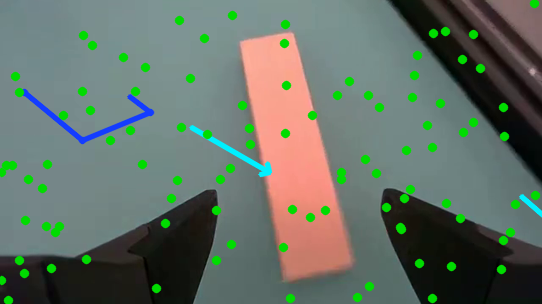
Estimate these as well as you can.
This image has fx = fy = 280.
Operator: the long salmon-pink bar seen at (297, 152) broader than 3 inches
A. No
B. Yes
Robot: A.
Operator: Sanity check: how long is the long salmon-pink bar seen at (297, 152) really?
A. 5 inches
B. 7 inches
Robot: A.
